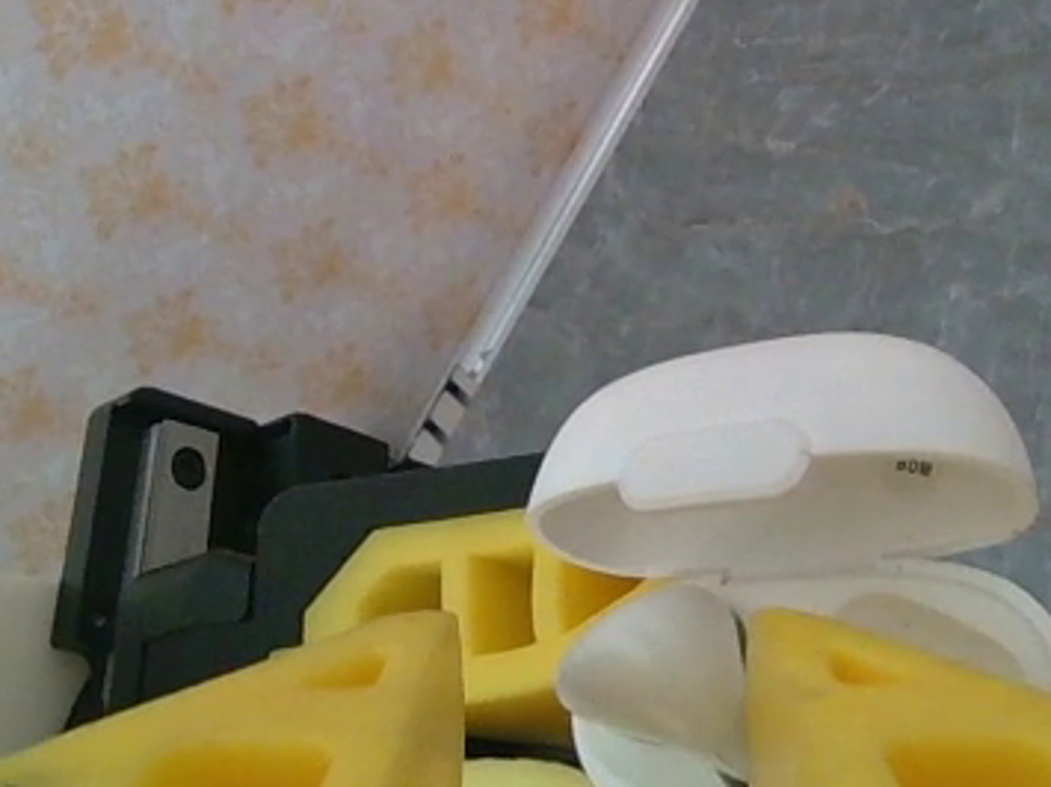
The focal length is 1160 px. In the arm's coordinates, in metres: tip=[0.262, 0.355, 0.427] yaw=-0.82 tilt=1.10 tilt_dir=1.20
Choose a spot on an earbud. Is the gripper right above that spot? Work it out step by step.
Earbud: pixel (667, 670)
Going straight down, the gripper lands at: (695, 675)
Offset right in the image: about -0.004 m
Offset up in the image: about 0.001 m
Image right, in the arm's axes = (cos(yaw), sin(yaw)) = (cos(-0.82), sin(-0.82)) = (0.682, -0.731)
Image up, in the arm's axes = (-sin(yaw), cos(yaw)) = (0.731, 0.682)
Move = offset right * image right + offset up * image up = -0.004 * (0.682, -0.731) + 0.001 * (0.731, 0.682) = (-0.002, 0.004) m
Goal = tip + move = (0.262, 0.355) + (-0.002, 0.004) = (0.260, 0.359) m
Length of the move = sqrt((-0.002)^2 + 0.004^2) = 0.004 m
Lined up (within 0.02 m)? 0.004 < 0.02, so yes
